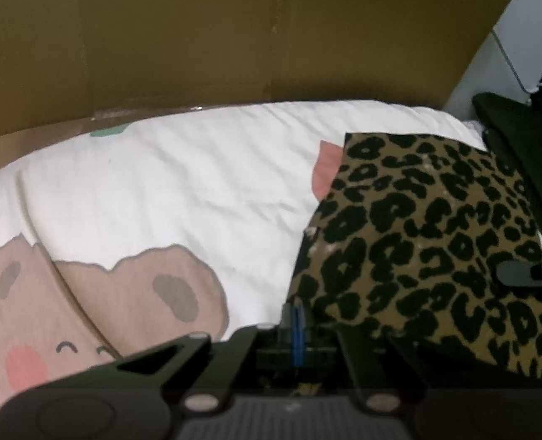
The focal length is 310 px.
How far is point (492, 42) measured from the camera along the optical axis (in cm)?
26.3

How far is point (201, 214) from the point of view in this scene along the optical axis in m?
0.20

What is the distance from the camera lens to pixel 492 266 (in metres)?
0.20

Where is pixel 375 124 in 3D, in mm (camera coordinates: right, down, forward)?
(100, -94, 283)

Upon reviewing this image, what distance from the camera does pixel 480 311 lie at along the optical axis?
172 mm

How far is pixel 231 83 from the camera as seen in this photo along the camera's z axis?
11.69 inches

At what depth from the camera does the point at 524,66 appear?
275 mm

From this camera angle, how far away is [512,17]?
0.23 m

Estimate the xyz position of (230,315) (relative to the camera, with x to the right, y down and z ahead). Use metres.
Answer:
(-0.023, 0.053, 0.167)

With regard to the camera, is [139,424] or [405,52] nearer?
[139,424]

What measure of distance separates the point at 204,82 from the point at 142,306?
227mm

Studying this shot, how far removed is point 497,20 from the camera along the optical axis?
220mm

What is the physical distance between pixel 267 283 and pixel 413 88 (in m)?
0.29

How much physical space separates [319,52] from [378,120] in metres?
0.09

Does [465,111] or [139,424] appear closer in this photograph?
[139,424]

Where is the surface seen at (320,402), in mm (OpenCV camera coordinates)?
(10, 38, 56)

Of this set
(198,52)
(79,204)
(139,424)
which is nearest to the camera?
(139,424)

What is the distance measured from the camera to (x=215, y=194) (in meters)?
0.21

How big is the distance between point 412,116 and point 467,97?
116 millimetres

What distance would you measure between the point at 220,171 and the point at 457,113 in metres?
0.33

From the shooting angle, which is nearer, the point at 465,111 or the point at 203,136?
the point at 203,136

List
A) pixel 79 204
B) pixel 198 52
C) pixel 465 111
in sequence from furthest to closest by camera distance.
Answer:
pixel 465 111, pixel 198 52, pixel 79 204

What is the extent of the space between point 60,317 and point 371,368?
17.4cm
